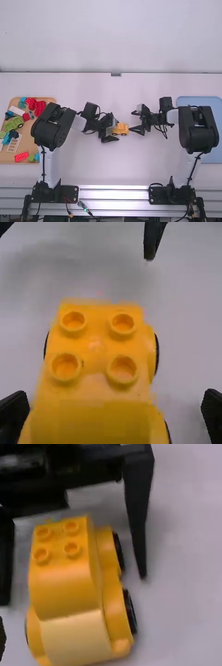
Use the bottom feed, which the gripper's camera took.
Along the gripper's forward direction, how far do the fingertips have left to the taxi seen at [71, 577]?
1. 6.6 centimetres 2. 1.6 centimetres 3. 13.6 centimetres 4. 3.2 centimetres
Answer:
4
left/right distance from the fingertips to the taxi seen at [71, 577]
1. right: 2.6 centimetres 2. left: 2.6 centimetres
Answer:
2
